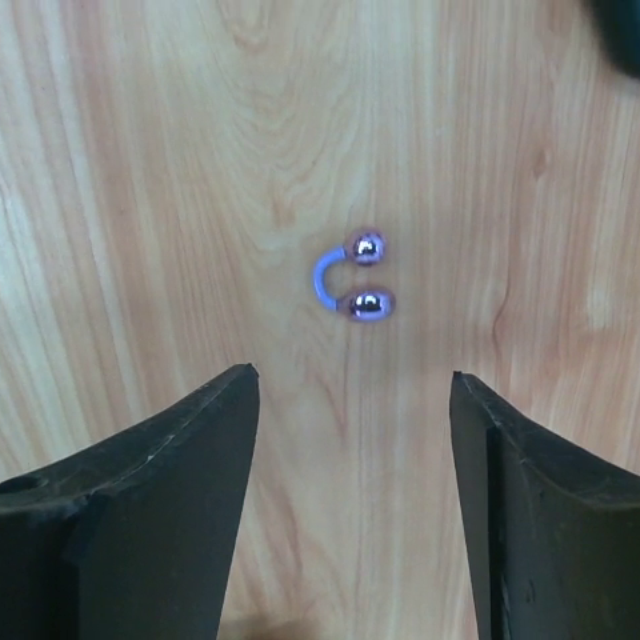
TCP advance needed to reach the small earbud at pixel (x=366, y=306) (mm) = 45
